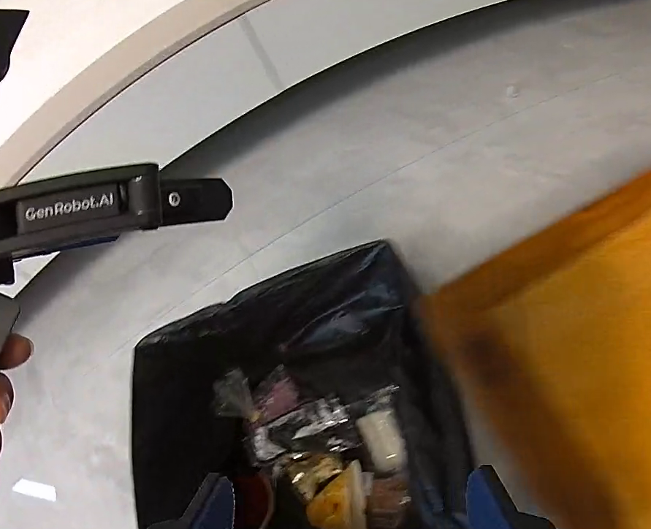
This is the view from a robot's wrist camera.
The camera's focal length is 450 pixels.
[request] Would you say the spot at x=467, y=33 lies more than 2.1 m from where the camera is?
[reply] No.
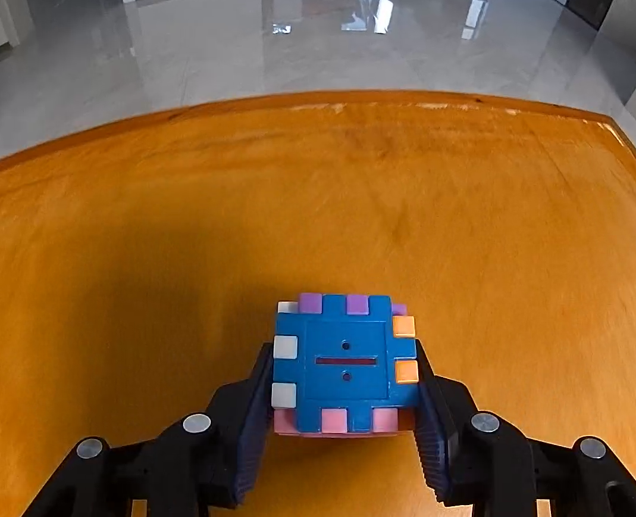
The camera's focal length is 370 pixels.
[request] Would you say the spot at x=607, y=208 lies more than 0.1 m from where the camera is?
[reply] Yes.
